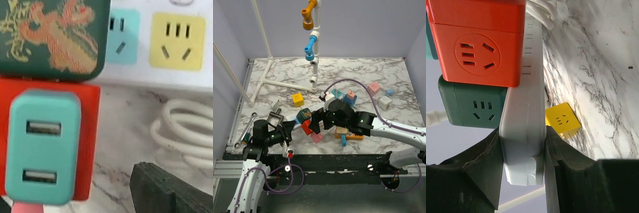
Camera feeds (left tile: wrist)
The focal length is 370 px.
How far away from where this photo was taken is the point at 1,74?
0.167 m

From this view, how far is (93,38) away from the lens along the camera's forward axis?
0.168 meters

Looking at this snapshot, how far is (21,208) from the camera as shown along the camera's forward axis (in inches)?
6.34

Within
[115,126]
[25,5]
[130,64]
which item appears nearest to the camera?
[25,5]

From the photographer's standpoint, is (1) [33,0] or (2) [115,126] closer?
(1) [33,0]

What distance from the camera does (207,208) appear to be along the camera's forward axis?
9.8cm

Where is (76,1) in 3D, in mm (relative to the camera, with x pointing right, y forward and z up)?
(-14, 166, 47)

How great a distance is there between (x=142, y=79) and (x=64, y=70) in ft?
0.260

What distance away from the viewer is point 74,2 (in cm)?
16.6

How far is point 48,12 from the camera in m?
0.163

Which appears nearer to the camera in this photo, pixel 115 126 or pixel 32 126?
pixel 32 126

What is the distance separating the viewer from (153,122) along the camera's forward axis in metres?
0.325

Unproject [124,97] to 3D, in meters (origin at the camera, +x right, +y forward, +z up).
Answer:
(0.015, 0.335, 0.008)

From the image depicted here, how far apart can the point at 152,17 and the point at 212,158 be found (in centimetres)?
11.2

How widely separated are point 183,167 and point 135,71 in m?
0.121

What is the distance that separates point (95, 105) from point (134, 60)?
69mm

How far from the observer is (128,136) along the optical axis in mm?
330

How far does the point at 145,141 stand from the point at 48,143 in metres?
0.204

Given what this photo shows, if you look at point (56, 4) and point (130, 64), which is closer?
point (56, 4)

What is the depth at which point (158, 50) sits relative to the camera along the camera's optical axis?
236mm

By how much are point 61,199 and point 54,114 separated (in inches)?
1.23

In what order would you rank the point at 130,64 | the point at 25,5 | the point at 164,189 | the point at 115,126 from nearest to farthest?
the point at 164,189 → the point at 25,5 → the point at 130,64 → the point at 115,126

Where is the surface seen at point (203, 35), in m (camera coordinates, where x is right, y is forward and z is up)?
(0.059, 0.242, 0.044)
